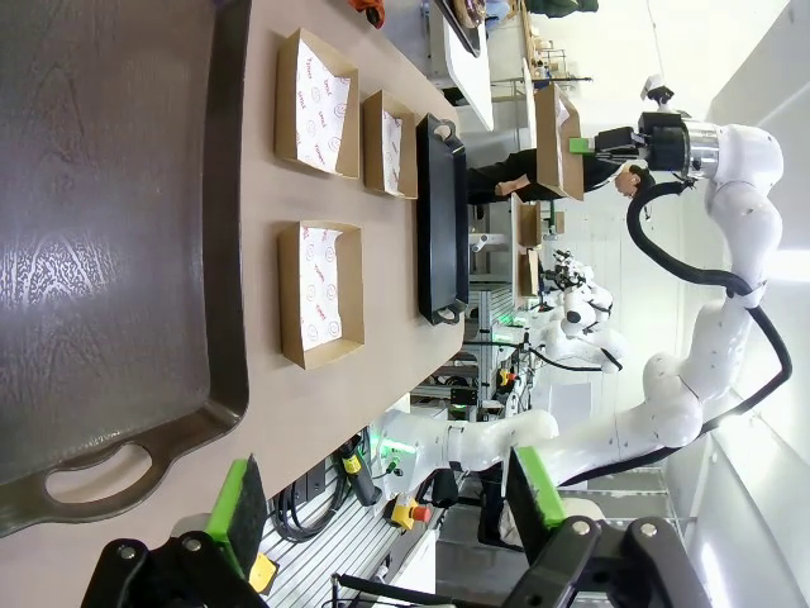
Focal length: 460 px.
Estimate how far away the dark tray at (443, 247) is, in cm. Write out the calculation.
Actual size ≈ 41.6 cm
Edge pixels: (441, 120), (443, 322)
Size in the image = sqrt((443 - 441)^2 + (322 - 120)^2) = 202 px
Depth = focal length * actual size / size in the image = 460 * 41.6 / 202 = 94.7 cm
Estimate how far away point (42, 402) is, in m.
0.205
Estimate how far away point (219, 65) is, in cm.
31.8
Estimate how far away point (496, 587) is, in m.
3.243
